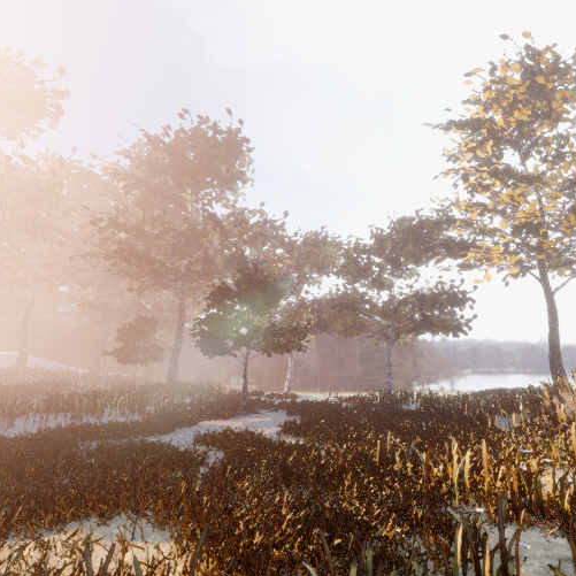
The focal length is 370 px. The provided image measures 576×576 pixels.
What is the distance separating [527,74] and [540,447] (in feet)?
114

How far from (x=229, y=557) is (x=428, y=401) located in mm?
19106

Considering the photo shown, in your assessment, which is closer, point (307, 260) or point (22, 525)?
point (22, 525)

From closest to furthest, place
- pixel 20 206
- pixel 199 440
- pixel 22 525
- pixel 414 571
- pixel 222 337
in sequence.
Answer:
pixel 414 571 → pixel 22 525 → pixel 199 440 → pixel 222 337 → pixel 20 206

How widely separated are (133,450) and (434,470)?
353 inches

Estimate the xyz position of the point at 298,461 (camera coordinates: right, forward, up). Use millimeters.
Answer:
(355, 11204, -5086)

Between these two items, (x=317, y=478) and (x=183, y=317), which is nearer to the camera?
(x=317, y=478)

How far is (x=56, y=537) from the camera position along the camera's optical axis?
23.3ft

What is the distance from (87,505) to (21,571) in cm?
208

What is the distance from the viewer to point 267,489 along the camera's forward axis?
913 cm

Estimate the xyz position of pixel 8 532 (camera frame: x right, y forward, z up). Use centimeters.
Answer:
(-485, 706, -426)

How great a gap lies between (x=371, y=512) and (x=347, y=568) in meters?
1.49

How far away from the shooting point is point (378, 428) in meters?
15.6

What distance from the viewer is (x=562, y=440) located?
40.3 feet

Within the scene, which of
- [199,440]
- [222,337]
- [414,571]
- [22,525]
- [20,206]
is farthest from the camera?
[20,206]

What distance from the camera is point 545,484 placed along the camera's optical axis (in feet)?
29.5

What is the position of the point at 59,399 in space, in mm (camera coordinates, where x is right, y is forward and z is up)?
(-13655, 23550, -6616)

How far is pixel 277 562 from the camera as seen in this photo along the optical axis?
5.95 m

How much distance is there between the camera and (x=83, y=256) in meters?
37.2

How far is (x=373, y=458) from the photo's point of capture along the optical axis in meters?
10.6

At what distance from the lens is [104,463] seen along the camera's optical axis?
37.5 ft

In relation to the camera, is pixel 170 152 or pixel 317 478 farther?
pixel 170 152

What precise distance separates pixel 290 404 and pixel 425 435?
12.3 metres
